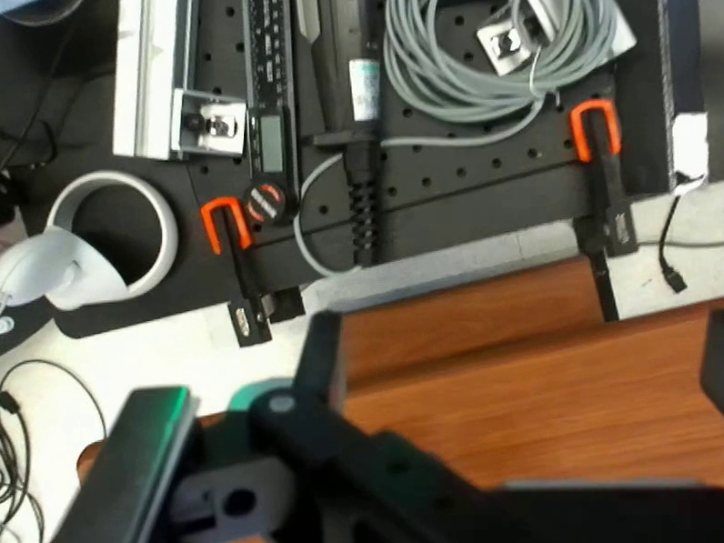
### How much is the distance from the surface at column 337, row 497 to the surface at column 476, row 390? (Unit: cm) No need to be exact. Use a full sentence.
The real-world distance between the surface at column 337, row 497 and the surface at column 476, row 390 is approximately 40 centimeters.

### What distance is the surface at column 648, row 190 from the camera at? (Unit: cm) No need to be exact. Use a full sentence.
The surface at column 648, row 190 is at a depth of 44 centimeters.

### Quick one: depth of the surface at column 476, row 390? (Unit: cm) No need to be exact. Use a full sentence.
The z-distance from the camera to the surface at column 476, row 390 is 48 centimeters.

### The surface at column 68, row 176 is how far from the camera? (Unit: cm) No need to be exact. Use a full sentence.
The surface at column 68, row 176 is at a depth of 51 centimeters.

